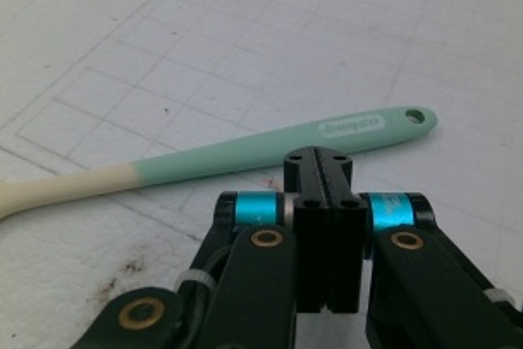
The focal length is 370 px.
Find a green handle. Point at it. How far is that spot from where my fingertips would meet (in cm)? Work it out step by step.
Where the fingertips would meet: at (310, 186), depth ≈ 11.4 cm
Green handle: at (358, 131), depth ≈ 13.2 cm
Forward = object depth - fingertip depth = 13.2 - 11.4 = 1.8 cm
Right of the fingertips ≈ 1.9 cm
Down from the fingertips ≈ -1.8 cm
Straight-line distance = √(forward² + right² + down²) = √(1.8² + 1.9² + (-1.8)²) = 3.2 cm
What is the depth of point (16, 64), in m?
0.159
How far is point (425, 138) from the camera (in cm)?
14.1
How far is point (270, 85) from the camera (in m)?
0.155
